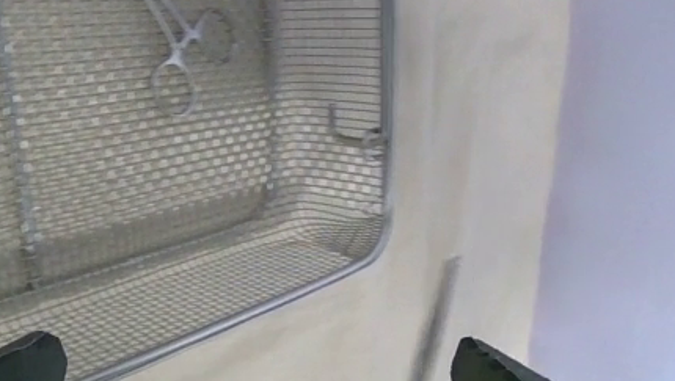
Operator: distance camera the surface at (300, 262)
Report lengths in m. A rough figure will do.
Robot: 0.36
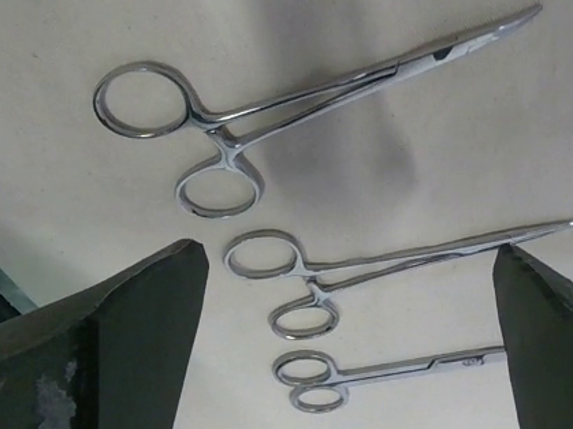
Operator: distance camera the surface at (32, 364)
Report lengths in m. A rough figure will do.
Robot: 0.08
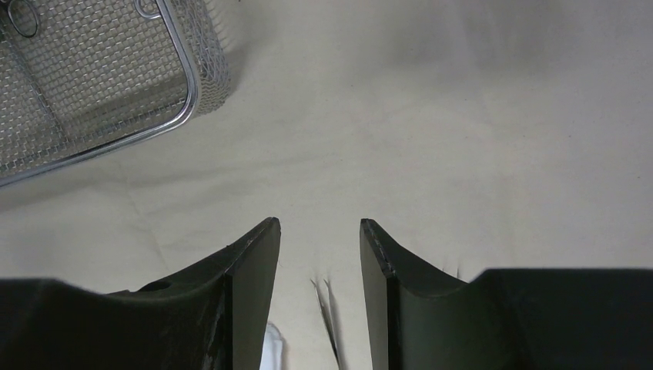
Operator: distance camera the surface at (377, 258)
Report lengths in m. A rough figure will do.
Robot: 0.09
